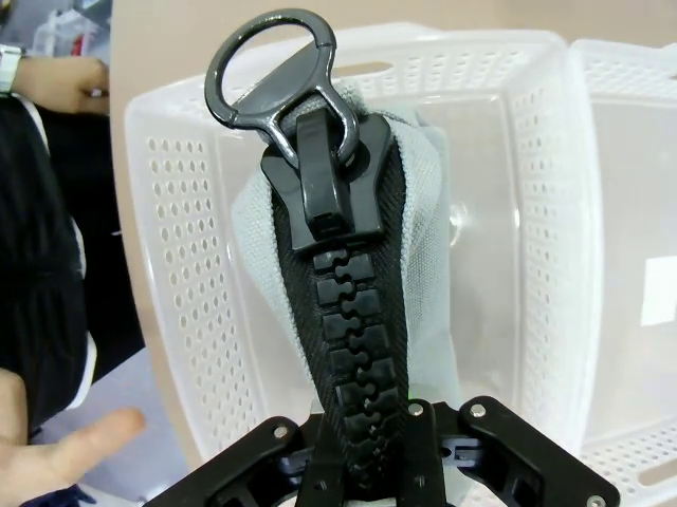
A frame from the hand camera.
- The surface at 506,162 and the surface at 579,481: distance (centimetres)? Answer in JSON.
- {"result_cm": 18.8}
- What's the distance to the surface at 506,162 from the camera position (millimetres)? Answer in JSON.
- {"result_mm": 212}
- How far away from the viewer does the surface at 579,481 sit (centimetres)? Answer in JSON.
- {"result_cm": 6.7}
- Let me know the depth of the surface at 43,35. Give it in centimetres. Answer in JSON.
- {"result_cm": 104.1}
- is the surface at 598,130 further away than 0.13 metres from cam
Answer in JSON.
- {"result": true}
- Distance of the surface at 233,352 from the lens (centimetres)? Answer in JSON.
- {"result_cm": 24.3}
